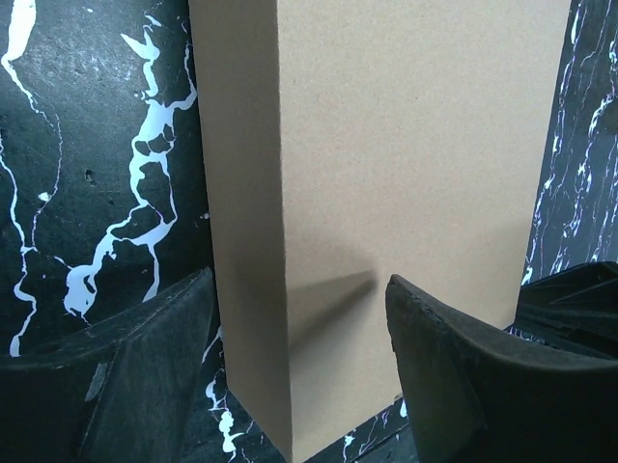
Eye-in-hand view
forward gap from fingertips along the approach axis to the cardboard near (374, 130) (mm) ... 30
